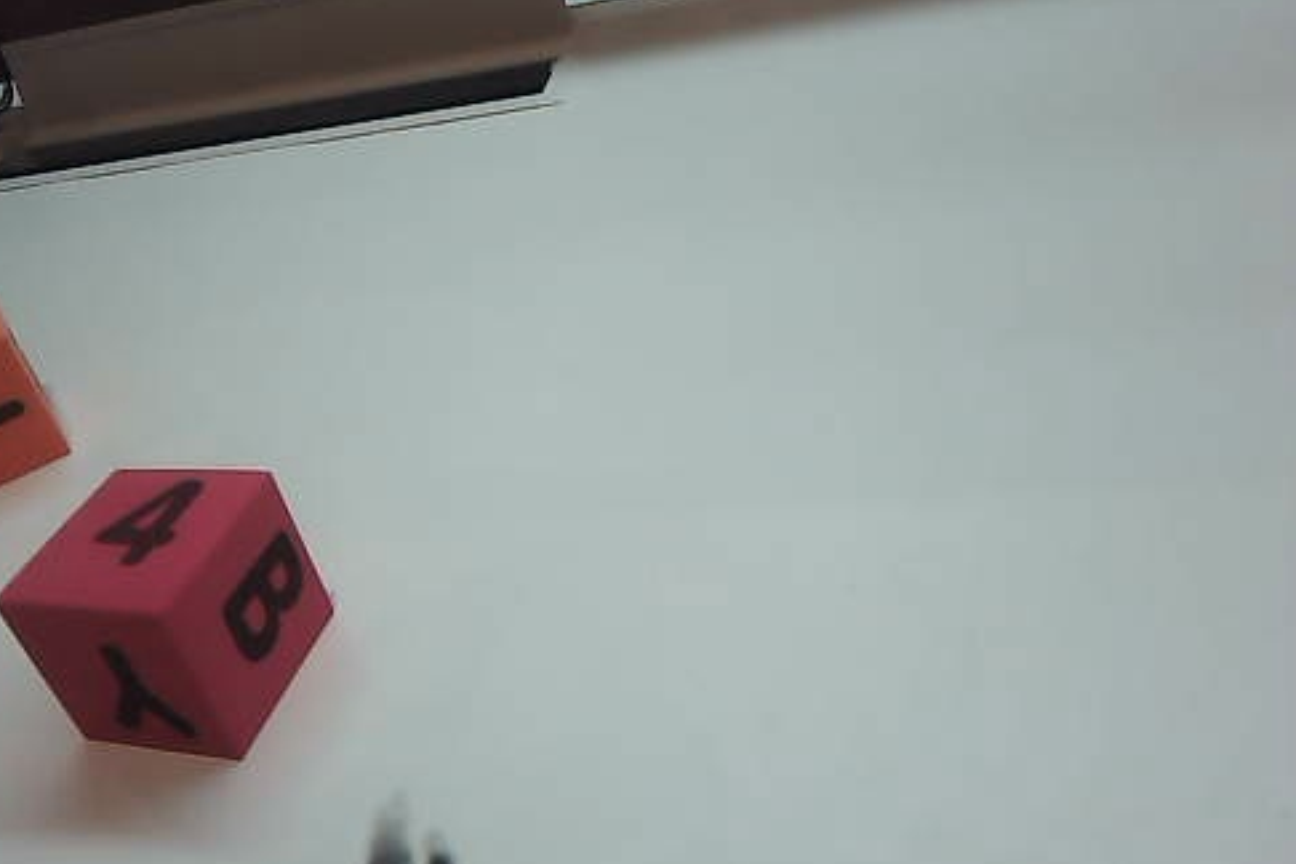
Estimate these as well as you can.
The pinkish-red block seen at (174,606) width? 7.7 cm.
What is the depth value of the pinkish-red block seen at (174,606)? 27.4 cm.
